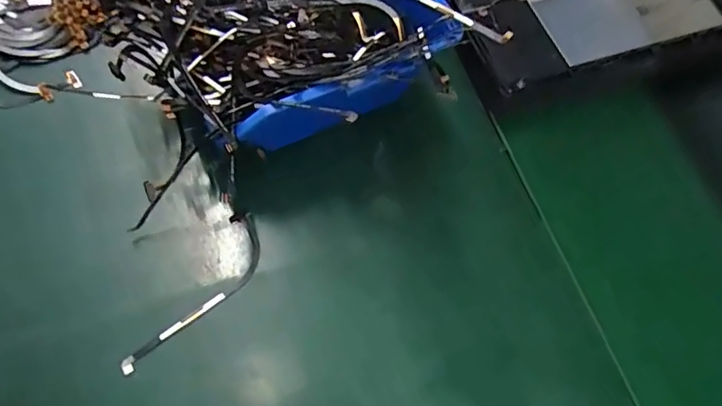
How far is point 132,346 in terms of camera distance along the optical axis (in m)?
0.231

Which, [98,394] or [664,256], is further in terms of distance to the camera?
[664,256]

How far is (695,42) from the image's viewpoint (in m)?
0.318

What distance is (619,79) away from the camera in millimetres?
301

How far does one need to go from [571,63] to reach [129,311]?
0.262m

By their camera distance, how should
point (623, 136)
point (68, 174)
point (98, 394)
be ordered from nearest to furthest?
point (98, 394) → point (68, 174) → point (623, 136)

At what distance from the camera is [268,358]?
0.792ft

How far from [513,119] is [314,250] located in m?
0.133

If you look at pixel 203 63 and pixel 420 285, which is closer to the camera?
pixel 203 63

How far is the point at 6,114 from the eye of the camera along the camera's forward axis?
0.265 meters

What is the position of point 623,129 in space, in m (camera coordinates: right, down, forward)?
(0.150, -0.042, 0.304)

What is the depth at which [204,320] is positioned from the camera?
0.239 meters

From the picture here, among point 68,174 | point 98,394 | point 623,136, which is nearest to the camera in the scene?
point 98,394

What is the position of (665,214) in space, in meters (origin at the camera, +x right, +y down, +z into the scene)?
(0.178, 0.007, 0.310)

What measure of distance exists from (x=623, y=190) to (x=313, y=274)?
18.7 centimetres

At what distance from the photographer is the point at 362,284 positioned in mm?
263

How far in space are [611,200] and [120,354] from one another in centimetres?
27.0

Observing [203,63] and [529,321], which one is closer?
[203,63]

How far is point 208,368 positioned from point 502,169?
0.183 metres

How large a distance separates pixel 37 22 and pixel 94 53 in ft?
0.114

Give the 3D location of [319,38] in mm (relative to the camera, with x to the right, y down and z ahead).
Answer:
(-20, -78, 252)

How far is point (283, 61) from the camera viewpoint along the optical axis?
0.241 m

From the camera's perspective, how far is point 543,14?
308 mm
